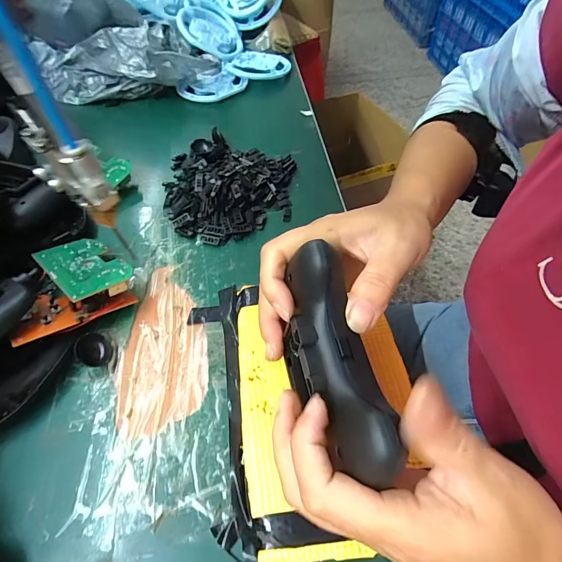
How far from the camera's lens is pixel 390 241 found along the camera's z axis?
20.9 cm

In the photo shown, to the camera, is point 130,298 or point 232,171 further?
point 232,171

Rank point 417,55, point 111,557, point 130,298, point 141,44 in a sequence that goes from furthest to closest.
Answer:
1. point 417,55
2. point 141,44
3. point 130,298
4. point 111,557

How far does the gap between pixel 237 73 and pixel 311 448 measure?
54.7 cm

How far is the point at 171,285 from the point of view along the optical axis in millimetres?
338

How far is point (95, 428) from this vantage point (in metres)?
0.263

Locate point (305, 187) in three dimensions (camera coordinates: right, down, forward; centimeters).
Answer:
(2.8, -10.6, 41.7)

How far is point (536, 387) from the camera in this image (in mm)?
201

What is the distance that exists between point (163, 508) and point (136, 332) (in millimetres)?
135

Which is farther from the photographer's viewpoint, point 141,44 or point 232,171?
point 141,44

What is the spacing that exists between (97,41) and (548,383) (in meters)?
0.647

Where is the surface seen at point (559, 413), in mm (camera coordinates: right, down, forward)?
(141, 67, 187)

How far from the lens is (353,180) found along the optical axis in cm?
87.7

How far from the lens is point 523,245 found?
8.29 inches

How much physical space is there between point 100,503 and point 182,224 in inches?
9.72

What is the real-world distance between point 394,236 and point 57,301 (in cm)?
26.9

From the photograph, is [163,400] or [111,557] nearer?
[111,557]

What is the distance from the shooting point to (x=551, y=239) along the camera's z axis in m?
0.198

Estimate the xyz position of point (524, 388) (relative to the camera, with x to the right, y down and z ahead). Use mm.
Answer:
(138, 61, 209)

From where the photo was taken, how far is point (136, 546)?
8.74 inches

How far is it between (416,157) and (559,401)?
0.195 meters

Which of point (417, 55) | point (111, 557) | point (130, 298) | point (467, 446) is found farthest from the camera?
point (417, 55)

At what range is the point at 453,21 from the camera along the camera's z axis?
6.834 feet
